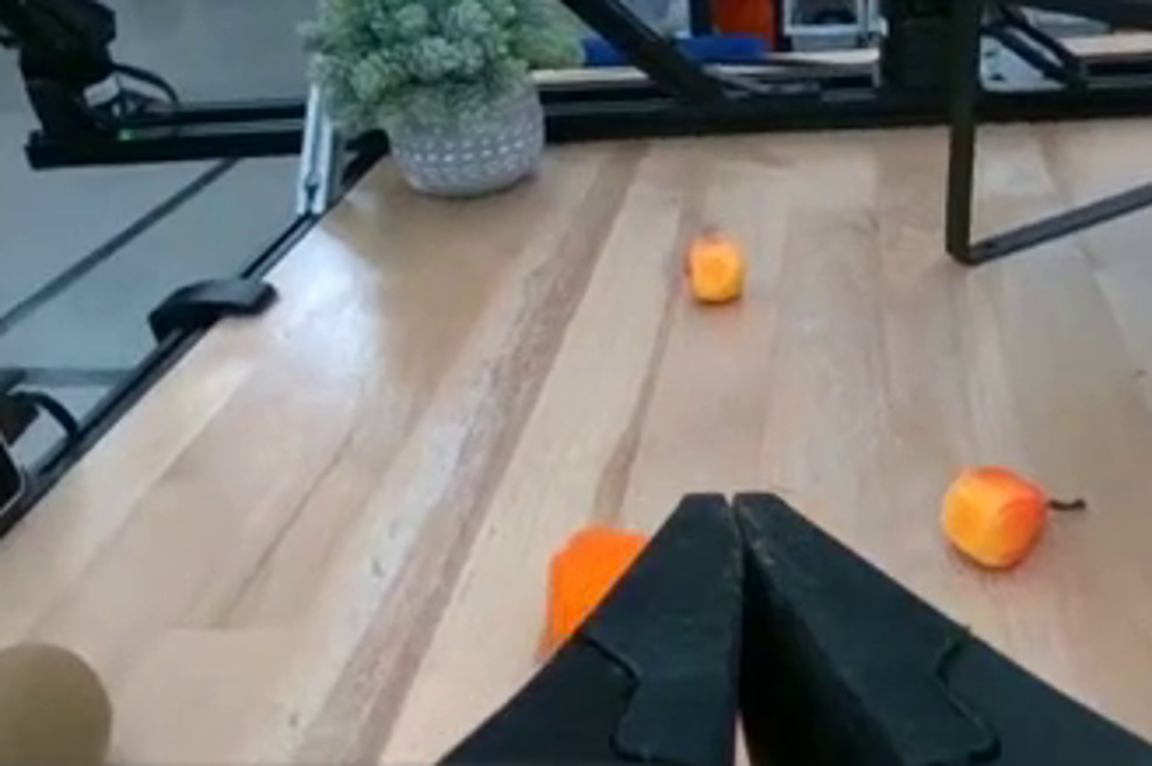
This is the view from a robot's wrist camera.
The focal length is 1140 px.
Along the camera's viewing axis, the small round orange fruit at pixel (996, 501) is 13.4 in out.
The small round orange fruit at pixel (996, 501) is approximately 1.1 in in width.
